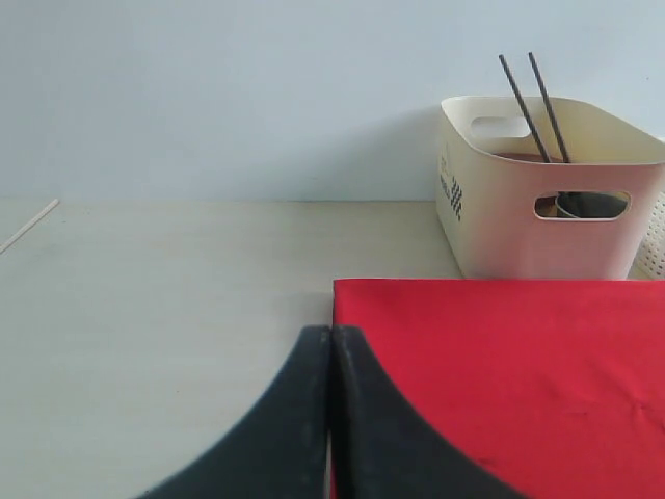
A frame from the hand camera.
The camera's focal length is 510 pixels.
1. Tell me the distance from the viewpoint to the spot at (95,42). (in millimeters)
approximately 585 mm
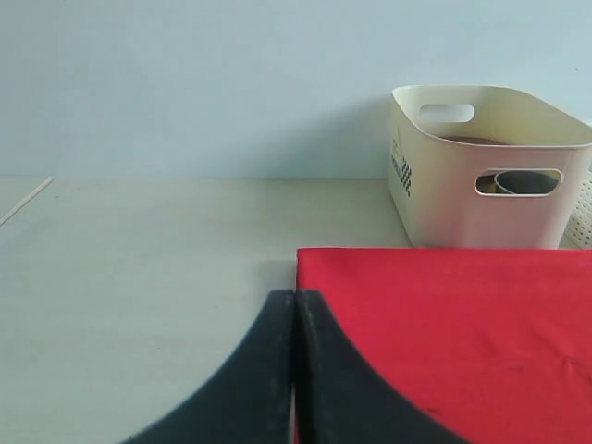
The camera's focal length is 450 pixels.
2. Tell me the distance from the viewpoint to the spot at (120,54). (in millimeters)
approximately 594 mm
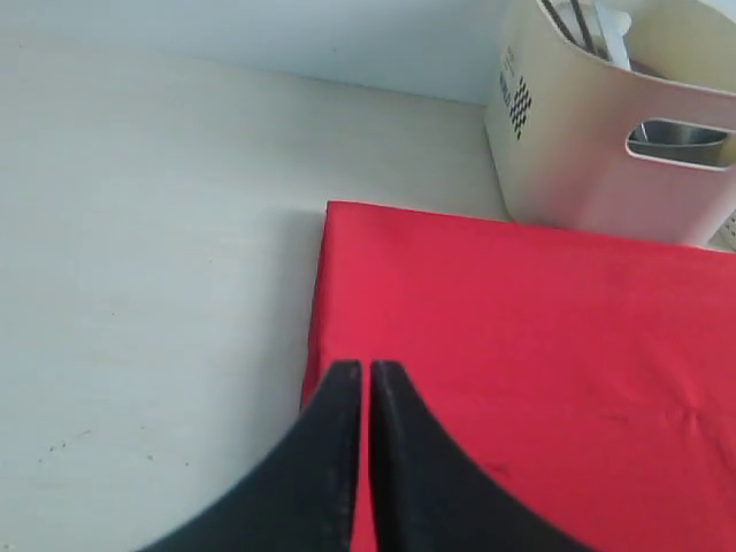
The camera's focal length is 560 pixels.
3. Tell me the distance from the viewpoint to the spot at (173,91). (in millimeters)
approximately 523 mm
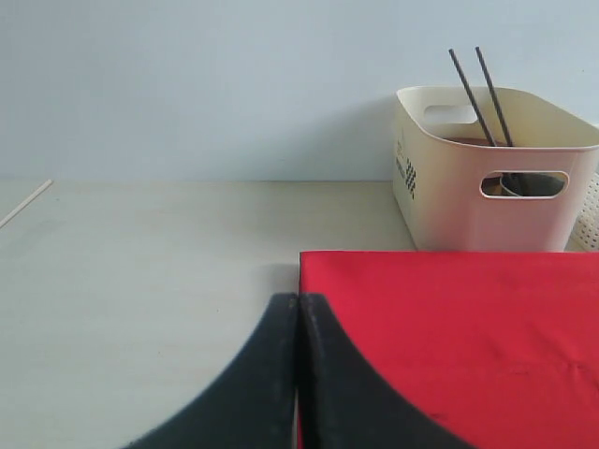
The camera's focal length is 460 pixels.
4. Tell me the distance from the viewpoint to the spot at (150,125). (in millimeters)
approximately 658 mm
